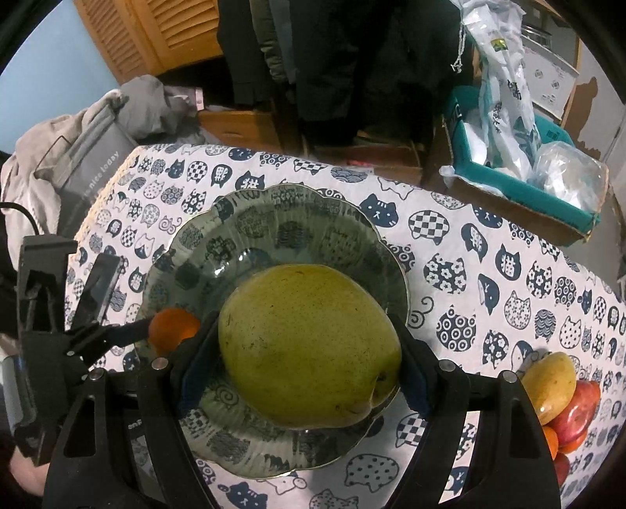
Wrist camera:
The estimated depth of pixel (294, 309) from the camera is 0.076 m.
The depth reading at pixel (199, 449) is 0.158 m.
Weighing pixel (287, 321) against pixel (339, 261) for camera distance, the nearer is pixel (287, 321).
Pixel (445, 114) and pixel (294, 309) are 0.487 m apart.
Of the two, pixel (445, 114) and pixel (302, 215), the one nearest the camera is pixel (302, 215).
